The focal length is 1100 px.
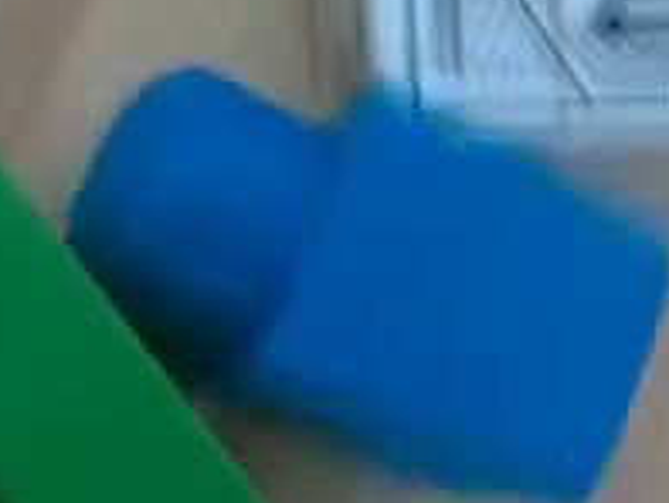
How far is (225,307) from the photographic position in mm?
103

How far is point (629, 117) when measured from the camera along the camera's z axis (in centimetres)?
13.6

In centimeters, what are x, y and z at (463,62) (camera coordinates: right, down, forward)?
(1.3, -2.0, 12.5)

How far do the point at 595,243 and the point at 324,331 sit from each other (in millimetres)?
29

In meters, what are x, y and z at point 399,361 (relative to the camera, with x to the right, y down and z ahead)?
(0.006, 0.011, 0.106)

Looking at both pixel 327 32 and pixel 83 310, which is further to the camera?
pixel 327 32

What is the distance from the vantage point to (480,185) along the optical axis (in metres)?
0.109

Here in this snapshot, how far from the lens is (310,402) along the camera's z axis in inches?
4.16

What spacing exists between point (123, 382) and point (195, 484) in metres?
0.011

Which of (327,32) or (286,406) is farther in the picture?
(327,32)

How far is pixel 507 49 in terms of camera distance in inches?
5.00

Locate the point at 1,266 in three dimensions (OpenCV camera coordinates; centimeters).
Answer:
(-2.8, 0.1, 9.1)

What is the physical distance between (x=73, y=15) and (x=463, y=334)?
2.32 inches

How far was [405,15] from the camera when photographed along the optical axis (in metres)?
0.122

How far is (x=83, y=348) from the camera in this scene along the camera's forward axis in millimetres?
93

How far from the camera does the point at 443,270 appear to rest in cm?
10.7

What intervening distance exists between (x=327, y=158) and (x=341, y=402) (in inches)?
0.91

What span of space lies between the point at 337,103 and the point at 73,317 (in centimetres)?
5.6

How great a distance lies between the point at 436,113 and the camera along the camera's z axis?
0.126m

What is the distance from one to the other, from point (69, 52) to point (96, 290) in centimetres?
4.4
